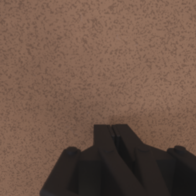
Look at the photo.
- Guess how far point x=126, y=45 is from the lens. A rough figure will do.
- Approx. 13 cm.
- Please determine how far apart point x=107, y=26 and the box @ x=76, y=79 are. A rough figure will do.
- Approx. 3 cm.
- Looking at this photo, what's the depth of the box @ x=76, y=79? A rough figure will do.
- Approx. 13 cm.
